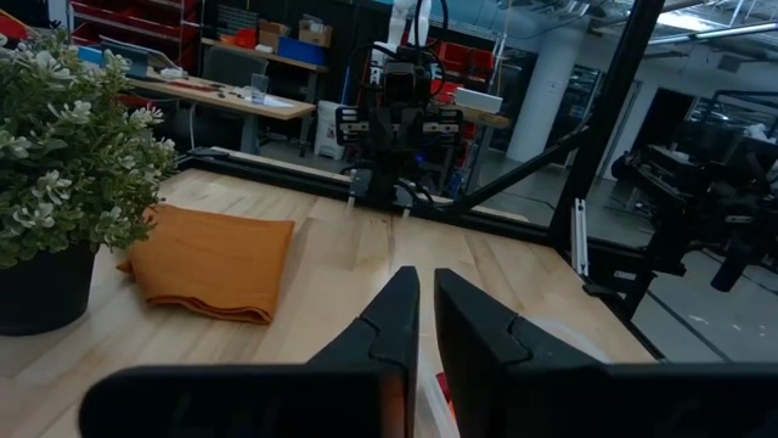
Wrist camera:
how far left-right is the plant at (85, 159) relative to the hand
left 20.6 centimetres
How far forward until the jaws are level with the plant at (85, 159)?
roughly 15.0 centimetres
